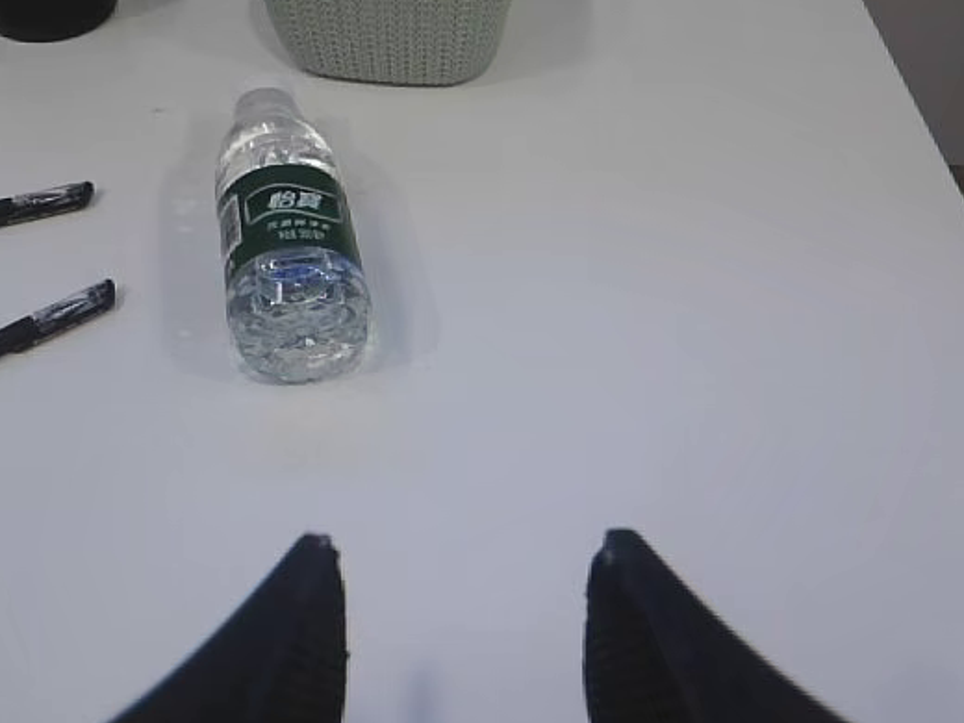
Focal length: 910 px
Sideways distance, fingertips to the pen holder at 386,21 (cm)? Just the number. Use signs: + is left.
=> +3.3
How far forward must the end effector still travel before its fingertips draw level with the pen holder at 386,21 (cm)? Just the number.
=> 42.9
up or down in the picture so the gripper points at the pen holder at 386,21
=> up
